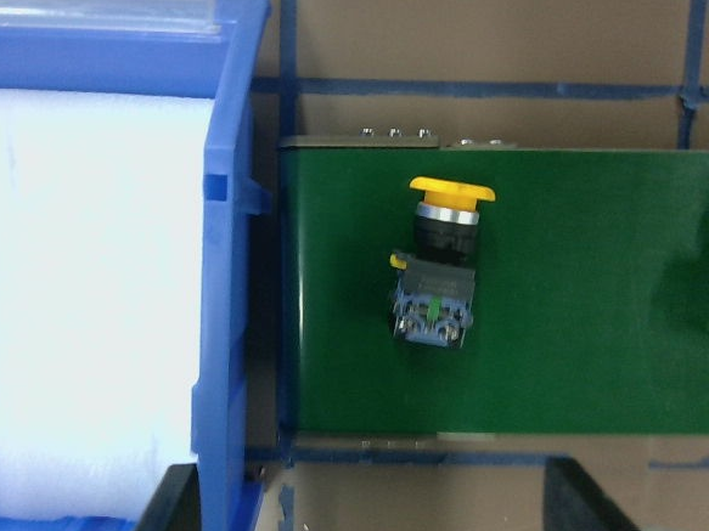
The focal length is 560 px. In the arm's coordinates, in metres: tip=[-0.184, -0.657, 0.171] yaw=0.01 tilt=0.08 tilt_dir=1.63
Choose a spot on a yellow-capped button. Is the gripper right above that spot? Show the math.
Yellow-capped button: pixel (440, 272)
Going straight down, the gripper lands at: (350, 376)
Gap right in the picture ≈ 0.046 m
Gap up in the picture ≈ 0.053 m
Picture right, in the arm's axes = (cos(yaw), sin(yaw)) = (cos(0.01), sin(0.01)) = (1.000, 0.010)
Picture up, in the arm's axes = (-sin(yaw), cos(yaw)) = (-0.010, 1.000)
Move = gap right × picture right + gap up × picture up = 0.046 × (1.000, 0.010) + 0.053 × (-0.010, 1.000) = (0.045, 0.053) m
New position = tip + move = (-0.184, -0.657) + (0.045, 0.053) = (-0.139, -0.604) m
Distance to move = √(0.045² + 0.053²) = 0.070 m
Lined up (within 0.02 m)? 0.070 ≥ 0.02, so no
